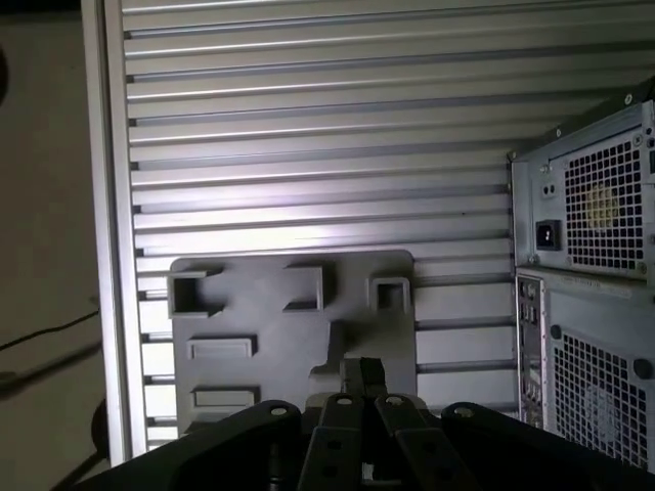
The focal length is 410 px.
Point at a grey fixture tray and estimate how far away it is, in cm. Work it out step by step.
Position in the image: (267, 326)
Opposite edges: (174, 345), (414, 336)
Size in the image = √((414 − 174)² + (345 − 336)²) = 240 px
True size ≈ 21.4 cm
Distance from the camera = focal length × true size / size in the image = 410 × 21.4 / 240 = 36.6 cm
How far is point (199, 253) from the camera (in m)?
0.368
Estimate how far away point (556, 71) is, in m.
0.350
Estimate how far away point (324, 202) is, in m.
0.362
